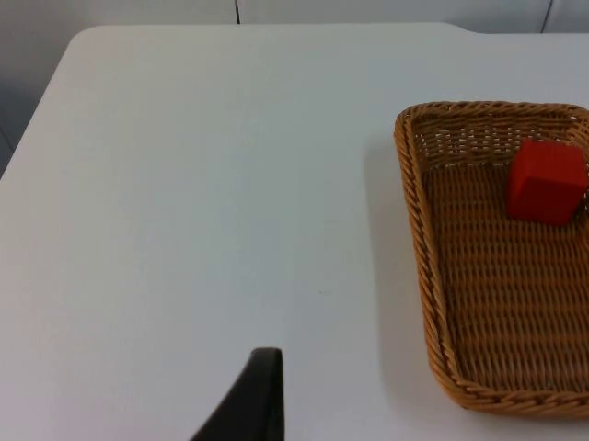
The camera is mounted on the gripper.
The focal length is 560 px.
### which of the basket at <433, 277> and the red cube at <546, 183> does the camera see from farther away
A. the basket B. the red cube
B.

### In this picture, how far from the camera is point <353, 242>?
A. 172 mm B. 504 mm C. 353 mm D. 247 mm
B.

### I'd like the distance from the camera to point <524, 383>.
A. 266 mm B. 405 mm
B.

